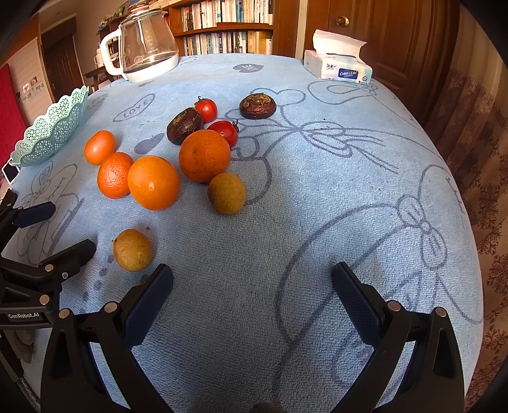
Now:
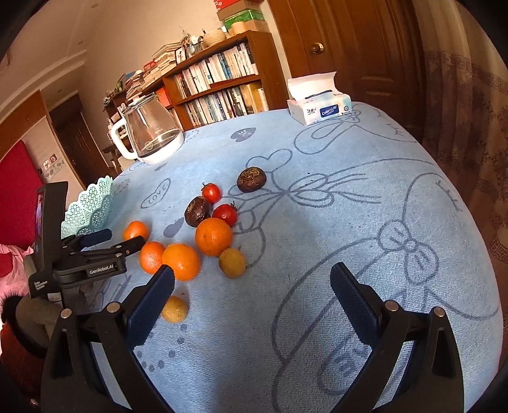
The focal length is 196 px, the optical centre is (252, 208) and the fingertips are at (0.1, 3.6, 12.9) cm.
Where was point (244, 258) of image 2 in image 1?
[244, 189]
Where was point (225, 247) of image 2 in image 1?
[219, 172]
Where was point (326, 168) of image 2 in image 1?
[343, 121]
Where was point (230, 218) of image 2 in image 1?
[231, 137]
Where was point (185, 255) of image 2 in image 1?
[162, 173]
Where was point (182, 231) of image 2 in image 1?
[159, 148]
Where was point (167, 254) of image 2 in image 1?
[136, 169]
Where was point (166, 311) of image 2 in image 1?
[121, 254]
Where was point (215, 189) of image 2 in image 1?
[212, 106]
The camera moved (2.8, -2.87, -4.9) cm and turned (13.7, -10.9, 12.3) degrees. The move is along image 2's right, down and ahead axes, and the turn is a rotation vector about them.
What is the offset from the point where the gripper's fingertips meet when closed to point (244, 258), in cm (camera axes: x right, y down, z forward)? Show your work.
In image 1: (244, 189)
Lens distortion: small
Corrected for the turn = (244, 189) rotated by (-13.7, 10.9, -12.3) degrees = (283, 234)
Disparity in x = 283 - 244 = 39 px
Pixels from centre = 283 - 252 = 31 px
Depth = (focal length * move right - pixels from centre * move ahead) / disparity = (196 * 2.8 - 31 * (-4.9)) / 39 = (548.8 - (-151.9)) / 39 = 700.7 / 39 = 18.0 cm
Right of the camera = (x - centre x) * depth / focal length = (244 - 252) * 18.0 / 196 = -0.7 cm
Down from the camera = (y - centre y) * depth / focal length = (258 - 208) * 18.0 / 196 = 4.6 cm
From the fingertips = (right, down, depth) - fingertips = (-0.7, 4.6, 18.0) - (0.1, 3.6, 12.9) = (-0.8, 1.0, 5.1) cm
Between the fingers? no
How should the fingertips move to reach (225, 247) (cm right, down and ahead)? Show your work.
In image 1: (219, 172)
Lens distortion: small
Corrected for the turn = (219, 172) rotated by (-13.7, 10.9, -12.3) degrees = (255, 223)
Disparity in x = 255 - 225 = 30 px
Pixels from centre = 255 - 252 = 3 px
Depth = (focal length * move right - pixels from centre * move ahead) / disparity = (196 * 2.8 - 3 * (-4.9)) / 30 = (548.8 - (-14.7)) / 30 = 563.5 / 30 = 18.8 cm
Right of the camera = (x - centre x) * depth / focal length = (225 - 252) * 18.8 / 196 = -2.6 cm
Down from the camera = (y - centre y) * depth / focal length = (247 - 208) * 18.8 / 196 = 3.7 cm
From the fingertips = (right, down, depth) - fingertips = (-2.6, 3.7, 18.8) - (0.1, 3.6, 12.9) = (-2.7, 0.1, 5.9) cm
Between the fingers? no
